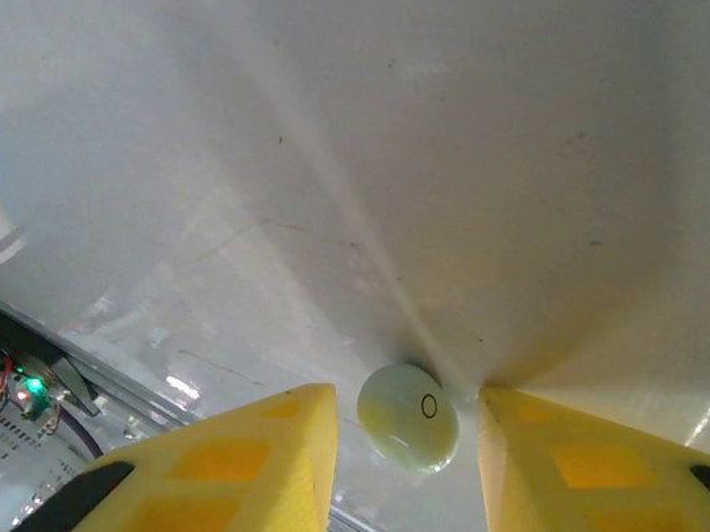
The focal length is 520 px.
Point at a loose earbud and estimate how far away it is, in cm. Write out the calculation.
Location: (407, 416)
Endpoints: (368, 378), (450, 460)
Size in the image = √((450 - 368)² + (460 - 378)²) = 116 px
Real size ≈ 1.9 cm
Distance = focal length · real size / size in the image = 520 · 1.9 / 116 = 8.5 cm
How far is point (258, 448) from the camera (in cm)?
7.0
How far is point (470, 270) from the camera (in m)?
0.071
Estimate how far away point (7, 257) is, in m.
0.213
